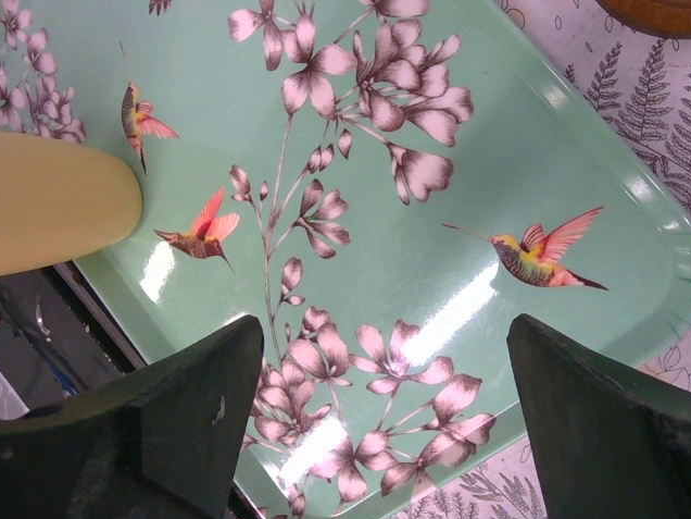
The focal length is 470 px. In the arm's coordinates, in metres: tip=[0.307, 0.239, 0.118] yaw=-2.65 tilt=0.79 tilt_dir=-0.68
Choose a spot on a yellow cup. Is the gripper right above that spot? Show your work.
Yellow cup: at (33, 201)
Where the gripper would land: (462, 270)
Offset right in the picture ~ -0.211 m
Offset up in the picture ~ 0.038 m
Picture right, in the arm's axes = (cos(yaw), sin(yaw)) = (cos(-2.65), sin(-2.65)) = (-0.882, -0.472)
Picture up, in the arm's axes = (-sin(yaw), cos(yaw)) = (0.472, -0.882)
Move = offset right * picture right + offset up * picture up = -0.211 * (-0.882, -0.472) + 0.038 * (0.472, -0.882) = (0.204, 0.066) m
Target = tip + move = (0.307, 0.239) + (0.204, 0.066) = (0.511, 0.305) m
Length of the move = sqrt(0.204**2 + 0.066**2) = 0.214 m
Lined up (within 0.02 m)? 0.214 >= 0.02, so no
